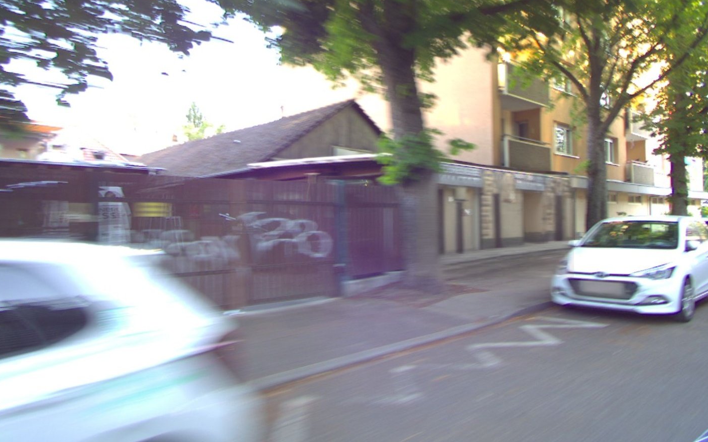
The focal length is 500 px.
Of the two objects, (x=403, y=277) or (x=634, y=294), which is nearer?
(x=634, y=294)

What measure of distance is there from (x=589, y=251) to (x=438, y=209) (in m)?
2.48

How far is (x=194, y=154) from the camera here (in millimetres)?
20458

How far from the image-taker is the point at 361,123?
58.2 feet

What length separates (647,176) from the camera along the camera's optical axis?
2938 cm

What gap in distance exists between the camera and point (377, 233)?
9612 millimetres

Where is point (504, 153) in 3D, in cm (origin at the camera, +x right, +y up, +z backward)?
(546, 240, -1876)

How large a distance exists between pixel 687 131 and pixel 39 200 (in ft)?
77.3

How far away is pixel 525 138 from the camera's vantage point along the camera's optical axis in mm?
22409

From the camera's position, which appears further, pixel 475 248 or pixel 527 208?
pixel 527 208

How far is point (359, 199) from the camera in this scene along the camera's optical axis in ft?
30.3

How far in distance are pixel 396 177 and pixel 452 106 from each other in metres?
11.1

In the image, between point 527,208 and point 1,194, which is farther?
point 527,208

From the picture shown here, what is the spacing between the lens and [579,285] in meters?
7.81

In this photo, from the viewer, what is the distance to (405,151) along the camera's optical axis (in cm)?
877

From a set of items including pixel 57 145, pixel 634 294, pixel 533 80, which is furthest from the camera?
pixel 57 145

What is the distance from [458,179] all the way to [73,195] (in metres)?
8.17

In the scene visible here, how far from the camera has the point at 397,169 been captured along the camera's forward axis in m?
9.14

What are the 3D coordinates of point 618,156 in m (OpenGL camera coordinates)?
(13.87, 3.30, -27.78)

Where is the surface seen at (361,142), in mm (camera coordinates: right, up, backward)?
(259, 2673, -17707)

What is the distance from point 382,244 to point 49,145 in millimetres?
28067

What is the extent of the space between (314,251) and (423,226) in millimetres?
2120

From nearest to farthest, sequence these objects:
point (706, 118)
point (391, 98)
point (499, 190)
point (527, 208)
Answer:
1. point (391, 98)
2. point (499, 190)
3. point (527, 208)
4. point (706, 118)
